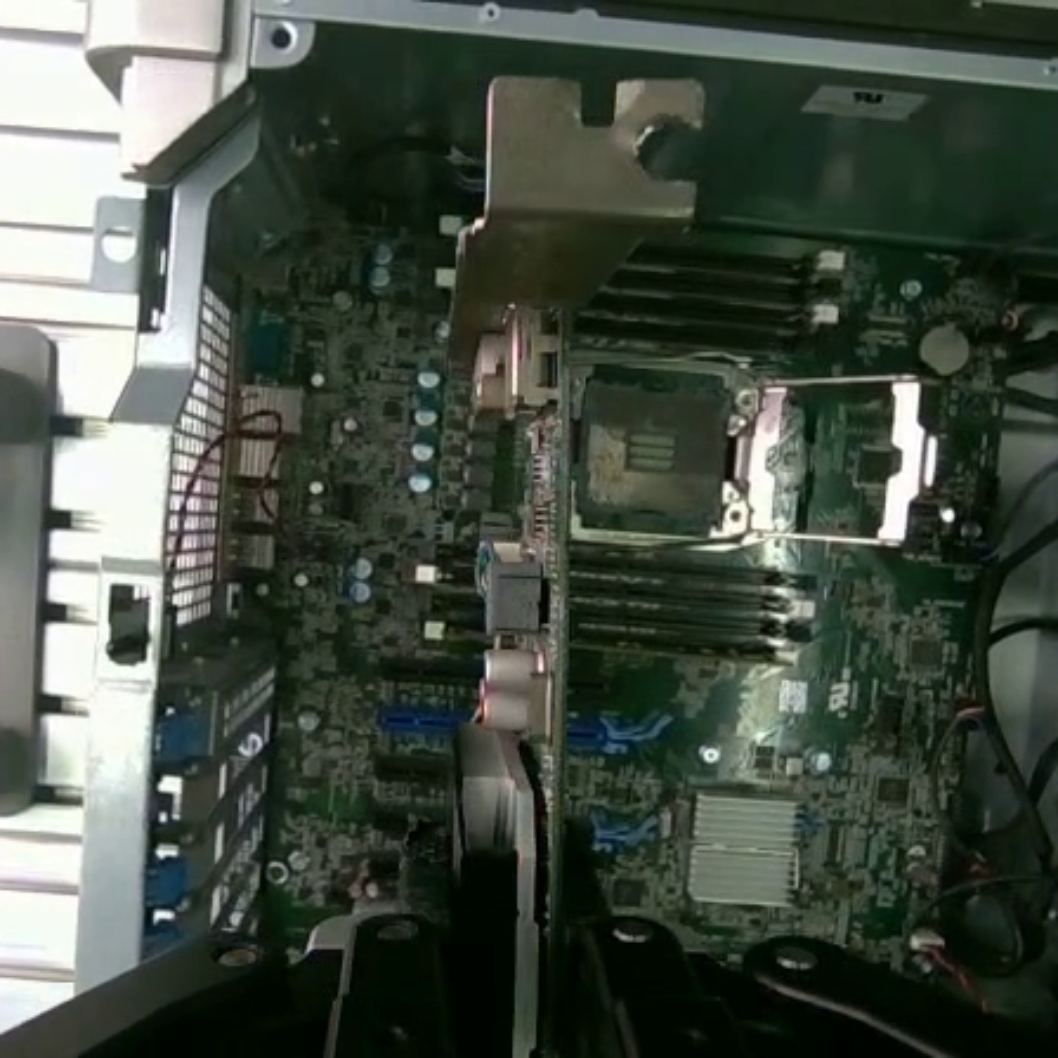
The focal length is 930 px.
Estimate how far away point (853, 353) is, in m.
0.373
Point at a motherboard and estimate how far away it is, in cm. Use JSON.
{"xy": [763, 683], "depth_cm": 38.0}
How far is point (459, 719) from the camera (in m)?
0.380
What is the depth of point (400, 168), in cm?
33.5
